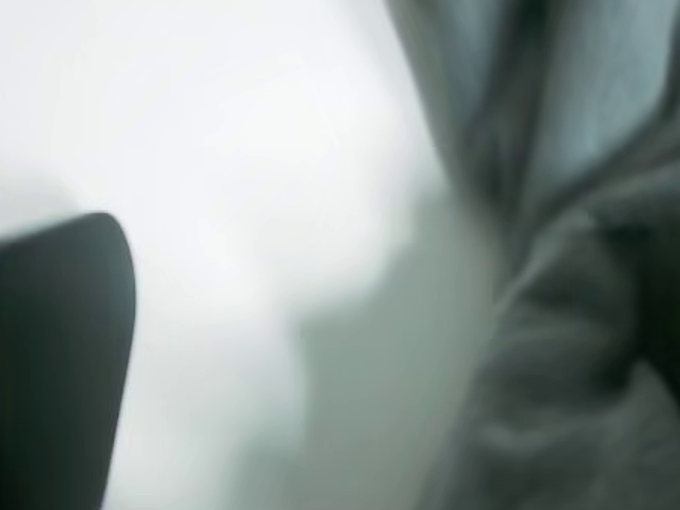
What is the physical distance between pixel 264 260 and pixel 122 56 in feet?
0.140

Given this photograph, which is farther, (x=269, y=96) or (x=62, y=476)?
(x=269, y=96)

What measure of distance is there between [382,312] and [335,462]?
0.024m

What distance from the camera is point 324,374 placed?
127 millimetres

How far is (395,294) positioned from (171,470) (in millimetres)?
43

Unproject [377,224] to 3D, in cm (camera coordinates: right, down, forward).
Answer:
(0.6, -0.5, 13.3)

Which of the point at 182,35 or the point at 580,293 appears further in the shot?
the point at 182,35

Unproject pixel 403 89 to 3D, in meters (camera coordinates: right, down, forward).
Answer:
(0.011, -0.028, 0.139)

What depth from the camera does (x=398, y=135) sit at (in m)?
0.137

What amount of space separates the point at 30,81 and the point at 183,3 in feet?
0.093

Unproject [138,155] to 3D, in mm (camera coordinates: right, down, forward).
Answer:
(-32, -16, 137)

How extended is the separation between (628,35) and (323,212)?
0.053m

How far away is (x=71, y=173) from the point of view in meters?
0.136

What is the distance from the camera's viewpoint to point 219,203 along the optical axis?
13.4 cm

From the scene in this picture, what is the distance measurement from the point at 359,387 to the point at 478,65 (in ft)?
0.173

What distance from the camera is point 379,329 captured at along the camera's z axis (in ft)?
0.422

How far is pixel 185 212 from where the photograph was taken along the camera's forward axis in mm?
134

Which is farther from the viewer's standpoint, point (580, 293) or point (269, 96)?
point (269, 96)

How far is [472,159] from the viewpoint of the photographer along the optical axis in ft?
0.441

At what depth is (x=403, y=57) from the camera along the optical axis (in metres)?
0.140

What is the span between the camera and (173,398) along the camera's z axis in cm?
12.6
